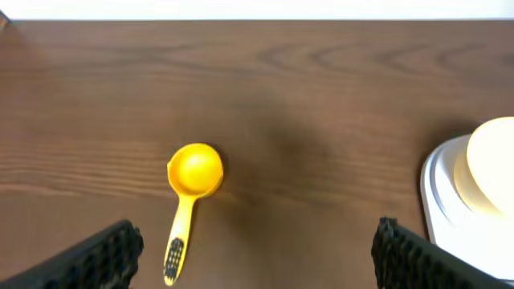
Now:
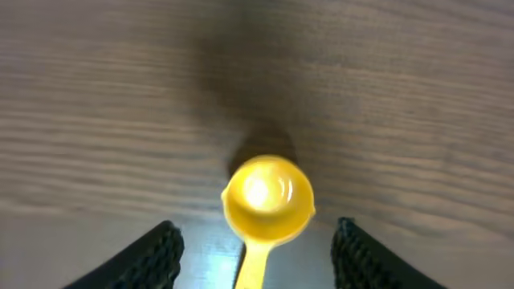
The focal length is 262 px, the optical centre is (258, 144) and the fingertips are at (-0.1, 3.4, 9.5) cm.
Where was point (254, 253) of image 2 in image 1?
[184, 204]
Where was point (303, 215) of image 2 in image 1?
[216, 177]
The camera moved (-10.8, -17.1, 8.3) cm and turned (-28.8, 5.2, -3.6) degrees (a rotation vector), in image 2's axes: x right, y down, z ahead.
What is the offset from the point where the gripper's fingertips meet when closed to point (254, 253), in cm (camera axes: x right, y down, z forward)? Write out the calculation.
Match in image 1: (184, 204)
Lens distortion: small
With the camera's turn undone = (184, 204) rotated by (28.8, -5.2, 3.6) degrees = (156, 63)
Shift in y = 63 − 253 = -190 px
Pixels from centre = 63 − 144 = -81 px
Depth = (focal length × move down − pixels from centre × move ahead) / shift = (262 × (-17.1) − (-81) × 8.3) / (-190) = (-4480.2 − (-672.3)) / (-190) = -3807.9 / (-190) = 20.0 cm
Right of the camera = (x − centre x) × depth / focal length = (254 − 258) × 20.0 / 262 = -0.3 cm
Down from the camera = (y − centre y) × depth / focal length = (253 − 144) × 20.0 / 262 = 8.3 cm
Offset = (right, down, depth) − fingertips = (-0.3, 8.3, 20.0) − (-0.1, 3.4, 9.5) = (-0.2, 4.9, 10.5) cm
If I closed now, would that point be between the fingertips? no
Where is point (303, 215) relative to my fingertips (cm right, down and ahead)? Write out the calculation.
Match in image 1: (216, 177)
Lens distortion: small
With the camera's turn undone = (216, 177) rotated by (28.8, -5.2, 3.6) degrees = (189, 35)
Shift in y = 35 − 215 = -180 px
Pixels from centre = 35 − 144 = -109 px
Depth = (focal length × move down − pixels from centre × move ahead) / shift = (262 × (-17.1) − (-109) × 8.3) / (-180) = (-4480.2 − (-904.7)) / (-180) = -3575.5 / (-180) = 19.9 cm
Right of the camera = (x − centre x) × depth / focal length = (303 − 258) × 19.9 / 262 = 3.4 cm
Down from the camera = (y − centre y) × depth / focal length = (215 − 144) × 19.9 / 262 = 5.4 cm
Offset = (right, down, depth) − fingertips = (3.4, 5.4, 19.9) − (-0.1, 3.4, 9.5) = (3.5, 2.0, 10.4) cm
If I closed now, would that point be between the fingertips? no
